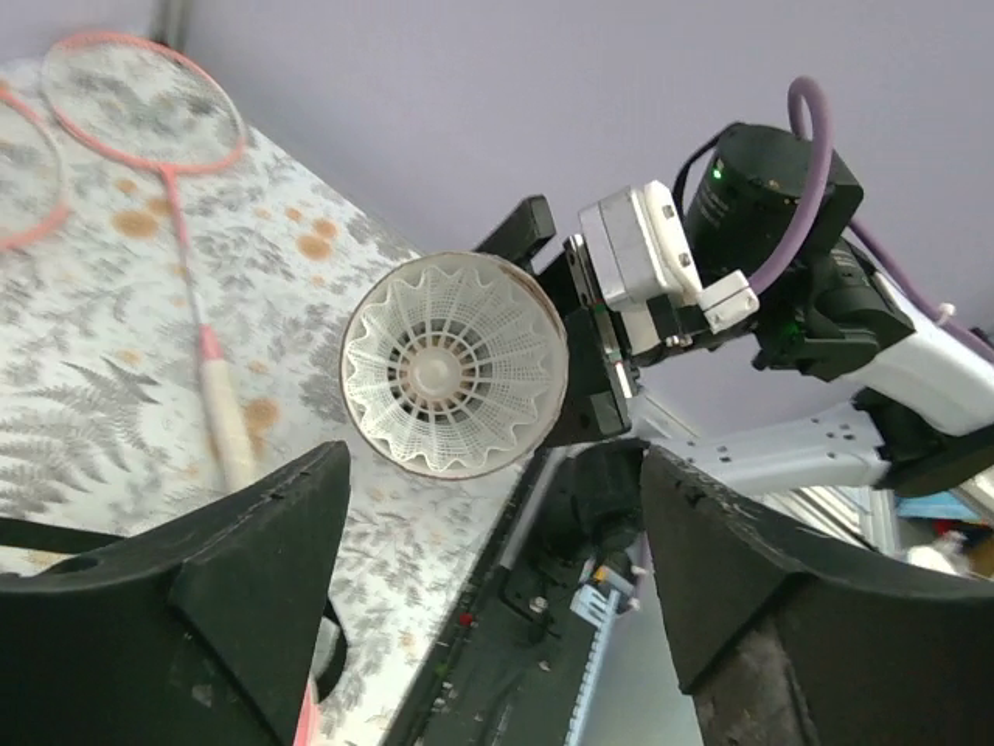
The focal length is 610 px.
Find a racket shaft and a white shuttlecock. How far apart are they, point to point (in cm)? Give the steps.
Racket shaft: pixel (225, 420), depth ≈ 50.7 cm
White shuttlecock: pixel (454, 348), depth ≈ 18.6 cm
Offset in the image plane ≈ 22.1 cm
Depth offset = 50.7 − 18.6 = 32.1 cm
Straight-line distance = √(offset in the image plane² + depth offset²) = √(22.1² + 32.1²) = 39.0 cm
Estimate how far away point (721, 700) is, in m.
0.094
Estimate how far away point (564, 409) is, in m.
0.281
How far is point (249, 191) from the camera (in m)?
0.706
